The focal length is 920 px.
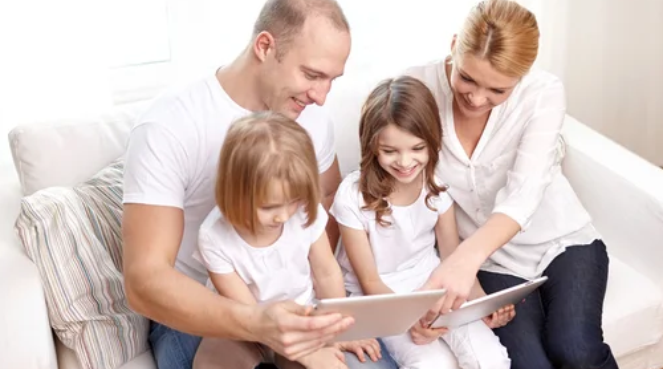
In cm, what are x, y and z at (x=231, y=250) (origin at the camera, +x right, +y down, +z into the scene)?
(-19, 12, 174)

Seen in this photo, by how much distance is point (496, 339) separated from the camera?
1.92m

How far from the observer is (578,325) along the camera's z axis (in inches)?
75.8

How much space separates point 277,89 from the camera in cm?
178

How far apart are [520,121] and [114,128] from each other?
3.02 feet

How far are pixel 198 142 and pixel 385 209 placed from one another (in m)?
0.42

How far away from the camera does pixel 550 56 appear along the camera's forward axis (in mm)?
3077

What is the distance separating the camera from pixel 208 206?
1870mm

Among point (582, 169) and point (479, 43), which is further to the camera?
point (582, 169)

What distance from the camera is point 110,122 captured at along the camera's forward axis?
2123 mm

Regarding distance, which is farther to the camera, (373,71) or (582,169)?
(373,71)

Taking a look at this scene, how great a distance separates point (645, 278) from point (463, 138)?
1.79ft

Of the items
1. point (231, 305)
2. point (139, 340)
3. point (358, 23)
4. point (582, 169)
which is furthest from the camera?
point (358, 23)

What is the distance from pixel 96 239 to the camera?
6.29ft

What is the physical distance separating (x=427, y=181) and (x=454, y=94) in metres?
0.22

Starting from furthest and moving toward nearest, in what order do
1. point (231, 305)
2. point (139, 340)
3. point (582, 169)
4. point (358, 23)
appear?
point (358, 23), point (582, 169), point (139, 340), point (231, 305)

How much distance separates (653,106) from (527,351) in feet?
5.86

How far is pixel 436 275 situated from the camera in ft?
6.18

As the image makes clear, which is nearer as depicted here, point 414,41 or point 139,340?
point 139,340

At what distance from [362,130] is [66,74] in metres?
0.95

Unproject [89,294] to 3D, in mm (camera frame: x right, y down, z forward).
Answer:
(-488, 220, 1873)

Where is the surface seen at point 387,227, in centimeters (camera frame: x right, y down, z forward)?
(12, 9, 198)

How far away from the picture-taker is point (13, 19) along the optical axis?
2.36 metres
